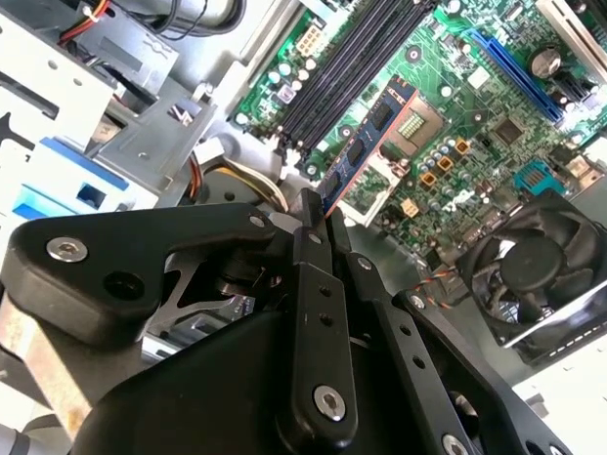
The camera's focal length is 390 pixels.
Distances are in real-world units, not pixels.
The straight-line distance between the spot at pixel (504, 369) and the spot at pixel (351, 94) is 22.6 centimeters.
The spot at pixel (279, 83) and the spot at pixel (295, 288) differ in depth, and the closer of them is the spot at pixel (295, 288).
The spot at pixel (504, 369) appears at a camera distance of 26.4 centimeters.
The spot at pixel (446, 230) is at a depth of 36.9 centimeters.
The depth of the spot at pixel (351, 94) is 29.4 centimeters.
